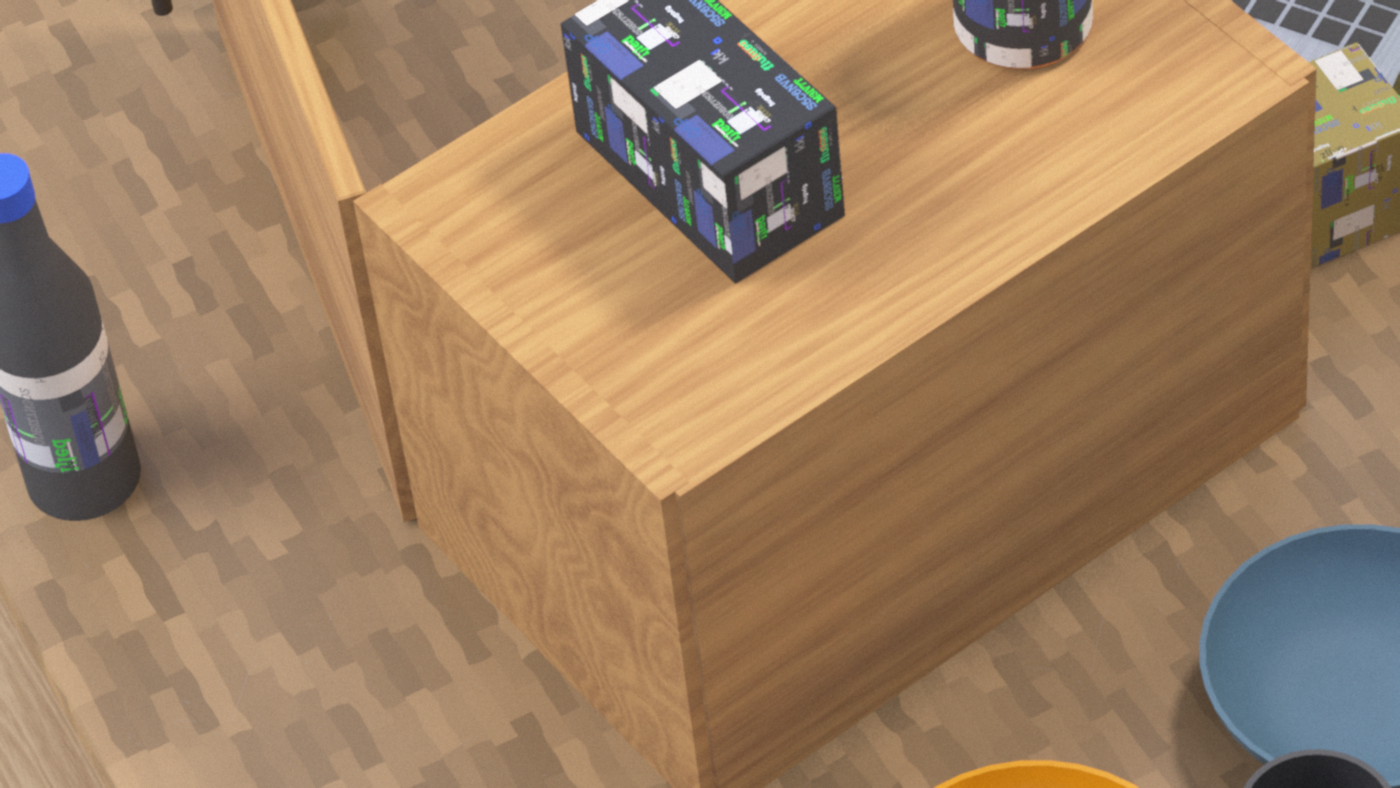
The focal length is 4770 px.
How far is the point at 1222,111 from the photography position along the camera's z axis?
87.71 inches

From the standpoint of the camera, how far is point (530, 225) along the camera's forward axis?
2.217 meters

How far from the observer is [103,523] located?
2445mm

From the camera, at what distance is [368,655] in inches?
93.61

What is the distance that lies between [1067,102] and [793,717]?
322mm

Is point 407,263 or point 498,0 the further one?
point 498,0

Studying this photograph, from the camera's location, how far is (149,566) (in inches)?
95.46

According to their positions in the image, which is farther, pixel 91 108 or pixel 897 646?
pixel 91 108

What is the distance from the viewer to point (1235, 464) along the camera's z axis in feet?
7.912

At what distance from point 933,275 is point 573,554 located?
22.2cm

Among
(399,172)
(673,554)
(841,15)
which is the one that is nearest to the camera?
(673,554)

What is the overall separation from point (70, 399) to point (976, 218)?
0.483 metres

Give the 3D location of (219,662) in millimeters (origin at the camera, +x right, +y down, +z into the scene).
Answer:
(-240, 134, 2382)

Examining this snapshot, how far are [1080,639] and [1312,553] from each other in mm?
121

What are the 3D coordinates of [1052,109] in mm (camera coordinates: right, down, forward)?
(165, -133, 2237)

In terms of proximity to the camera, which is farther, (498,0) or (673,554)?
(498,0)

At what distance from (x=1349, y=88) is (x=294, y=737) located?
25.06 inches

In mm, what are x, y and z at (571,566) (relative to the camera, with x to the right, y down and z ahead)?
(-61, 82, 2258)

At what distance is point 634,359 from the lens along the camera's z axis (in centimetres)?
216.0

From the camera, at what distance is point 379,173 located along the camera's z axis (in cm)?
258.5

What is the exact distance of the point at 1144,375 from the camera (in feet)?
7.554

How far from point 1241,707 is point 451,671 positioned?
1.283ft

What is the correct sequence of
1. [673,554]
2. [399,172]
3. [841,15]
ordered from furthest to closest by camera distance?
[399,172]
[841,15]
[673,554]
